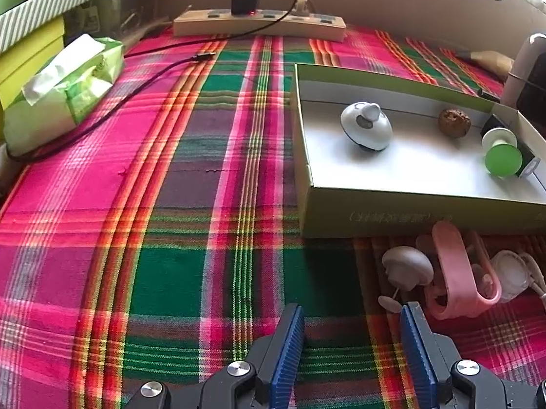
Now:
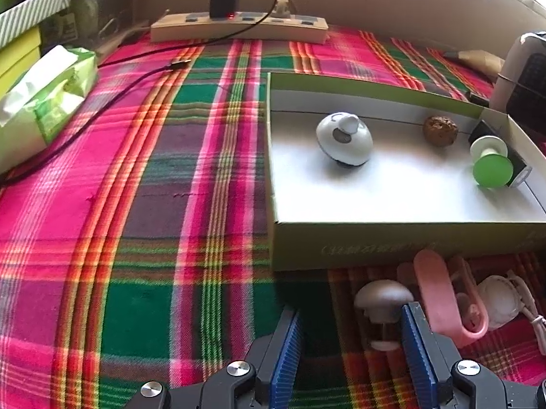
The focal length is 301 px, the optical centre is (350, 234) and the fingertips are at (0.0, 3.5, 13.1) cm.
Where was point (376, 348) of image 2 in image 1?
[398, 309]
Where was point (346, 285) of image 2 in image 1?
[369, 253]
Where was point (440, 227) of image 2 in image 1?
[455, 200]
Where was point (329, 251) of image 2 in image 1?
[356, 218]
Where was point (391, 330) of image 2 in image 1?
[411, 295]
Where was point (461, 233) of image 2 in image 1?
[474, 208]
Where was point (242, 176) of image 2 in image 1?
[272, 156]
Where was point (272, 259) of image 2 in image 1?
[302, 227]
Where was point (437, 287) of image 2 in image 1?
[454, 254]
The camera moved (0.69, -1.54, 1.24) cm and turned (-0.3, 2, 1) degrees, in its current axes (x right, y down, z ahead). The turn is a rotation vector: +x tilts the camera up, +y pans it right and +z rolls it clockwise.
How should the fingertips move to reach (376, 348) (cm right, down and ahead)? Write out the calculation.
In image 1: (398, 309)
Lens distortion: too large to triangulate
Depth by eye ≈ 12.2 cm
Right of the camera ≈ 1.1 cm
Down from the camera ≈ 4.9 cm
Offset = (right, down, depth) − fingertips = (1.1, 4.9, 12.2) − (0.0, 3.5, 13.1) = (1.1, 1.4, -0.9) cm
If I closed now, would that point be between the fingertips? maybe
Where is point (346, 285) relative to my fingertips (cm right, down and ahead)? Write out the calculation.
In image 1: (369, 253)
Lens distortion: small
Corrected for the turn = (369, 253) rotated by (0.3, -2, -1) degrees = (359, 251)
Shift in y = 251 − 285 = -34 px
Pixels from centre = 251 − 234 = 17 px
Depth = (focal length × move down − pixels from centre × move ahead) / shift = (301 × (-1.54) − 17 × 1.24) / (-34) = (-463.54 − 21.08) / (-34) = -484.62 / (-34) = 14.3 cm
Right of the camera = (x − centre x) × depth / focal length = (346 − 350) × 14.3 / 301 = -0.2 cm
Down from the camera = (y − centre y) × depth / focal length = (285 − 234) × 14.3 / 301 = 2.4 cm
Offset = (right, down, depth) − fingertips = (-0.2, 2.4, 14.3) − (0.0, 3.5, 13.1) = (-0.2, -1.1, 1.2) cm
If I closed now, would that point be between the fingertips? maybe
